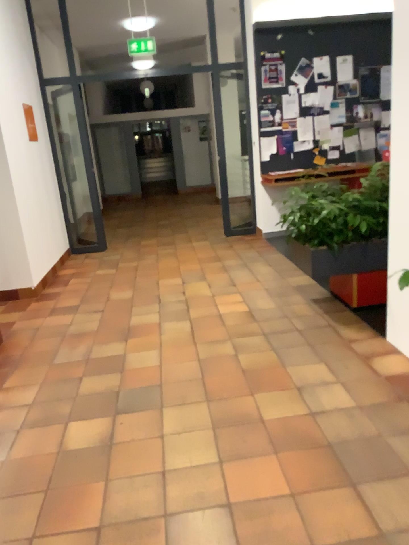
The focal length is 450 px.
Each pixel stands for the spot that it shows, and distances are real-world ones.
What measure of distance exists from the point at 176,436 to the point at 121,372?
792 mm

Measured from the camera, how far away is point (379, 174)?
325 cm

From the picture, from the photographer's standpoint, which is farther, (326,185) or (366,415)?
(326,185)

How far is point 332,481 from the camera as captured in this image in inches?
71.2

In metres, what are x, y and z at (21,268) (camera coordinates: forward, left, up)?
(4.53, 1.85, -0.02)

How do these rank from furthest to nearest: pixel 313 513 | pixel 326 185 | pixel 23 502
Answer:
pixel 326 185 > pixel 23 502 > pixel 313 513

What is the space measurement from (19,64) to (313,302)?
12.9ft

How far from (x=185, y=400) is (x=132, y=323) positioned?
128cm

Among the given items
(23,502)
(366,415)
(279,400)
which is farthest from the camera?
(279,400)

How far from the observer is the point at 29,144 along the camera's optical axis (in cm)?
482

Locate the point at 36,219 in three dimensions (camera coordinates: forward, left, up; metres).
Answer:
(4.87, 1.83, 0.52)

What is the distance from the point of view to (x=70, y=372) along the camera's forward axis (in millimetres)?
2936

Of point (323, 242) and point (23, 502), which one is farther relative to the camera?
point (323, 242)

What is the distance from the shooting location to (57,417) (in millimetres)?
2447

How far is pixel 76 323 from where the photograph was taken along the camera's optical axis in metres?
3.77

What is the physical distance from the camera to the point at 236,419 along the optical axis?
2.28 m

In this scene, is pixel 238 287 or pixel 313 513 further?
pixel 238 287

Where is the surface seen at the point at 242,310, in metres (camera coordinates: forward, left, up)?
(3.69, -0.33, -0.37)

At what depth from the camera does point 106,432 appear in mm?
2275

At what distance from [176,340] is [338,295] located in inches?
54.5

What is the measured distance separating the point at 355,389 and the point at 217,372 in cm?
81

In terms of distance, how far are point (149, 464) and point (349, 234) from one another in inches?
83.8

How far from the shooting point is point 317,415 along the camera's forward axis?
2.24 m
